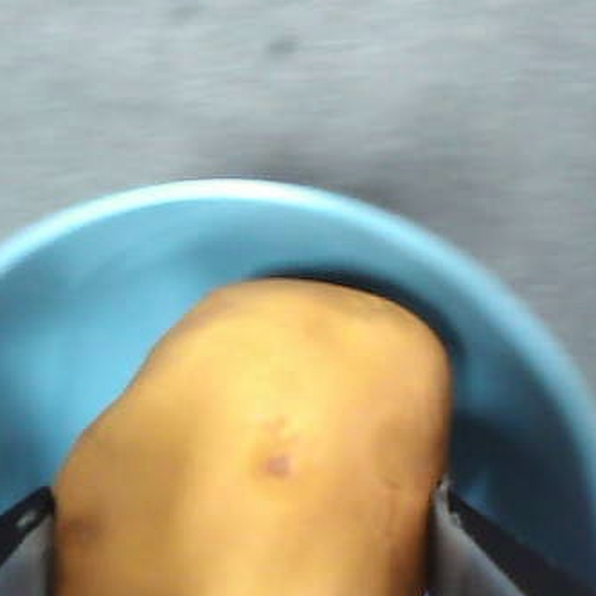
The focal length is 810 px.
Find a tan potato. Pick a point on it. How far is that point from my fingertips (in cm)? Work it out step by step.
Where the fingertips would meet: pixel (240, 510), depth ≈ 13.4 cm
Tan potato: pixel (240, 526), depth ≈ 11.0 cm
Forward = object depth - fingertip depth = 11.0 - 13.4 = -2.4 cm
Right of the fingertips ≈ 0.0 cm
Down from the fingertips ≈ -0.2 cm
Distance = sqrt(forward^2 + right^2 + down^2) = sqrt((-2.4)^2 + 0.0^2 + (-0.2)^2) = 2.4 cm
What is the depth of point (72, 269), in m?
0.141
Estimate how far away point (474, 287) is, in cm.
12.8
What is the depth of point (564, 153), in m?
0.181
